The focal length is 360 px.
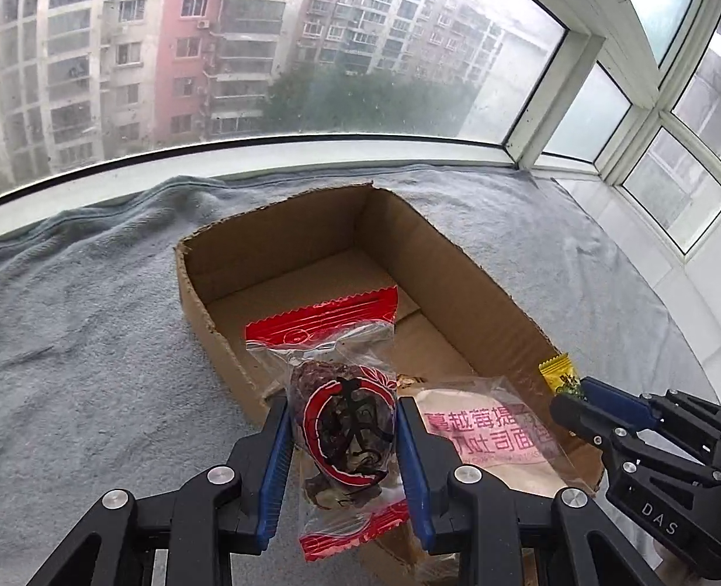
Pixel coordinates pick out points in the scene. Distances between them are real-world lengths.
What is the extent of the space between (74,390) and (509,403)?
254 mm

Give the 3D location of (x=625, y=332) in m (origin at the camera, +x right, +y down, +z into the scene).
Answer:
(0.363, 0.047, 0.393)

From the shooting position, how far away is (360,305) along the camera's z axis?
0.124m

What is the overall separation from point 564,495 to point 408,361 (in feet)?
0.604

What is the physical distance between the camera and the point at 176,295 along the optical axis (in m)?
0.222

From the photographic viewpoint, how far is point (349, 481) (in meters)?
0.098

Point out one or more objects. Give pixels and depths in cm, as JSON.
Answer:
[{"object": "red date packet", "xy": [342, 423], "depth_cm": 10.1}, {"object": "cardboard box", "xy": [293, 231], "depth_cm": 24.2}]

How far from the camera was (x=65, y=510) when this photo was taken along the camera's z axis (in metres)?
0.112

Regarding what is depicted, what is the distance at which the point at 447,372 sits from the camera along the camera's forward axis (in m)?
0.251

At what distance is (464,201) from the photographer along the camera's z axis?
0.437 metres

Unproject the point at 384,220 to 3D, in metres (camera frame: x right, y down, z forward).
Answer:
(0.019, -0.057, 0.279)

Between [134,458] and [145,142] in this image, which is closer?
[134,458]

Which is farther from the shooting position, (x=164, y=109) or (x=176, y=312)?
(x=164, y=109)

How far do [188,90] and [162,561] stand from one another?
34.4cm

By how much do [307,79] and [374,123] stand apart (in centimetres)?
12.2

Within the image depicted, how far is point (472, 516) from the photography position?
6.1cm

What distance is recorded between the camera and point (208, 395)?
0.187 metres
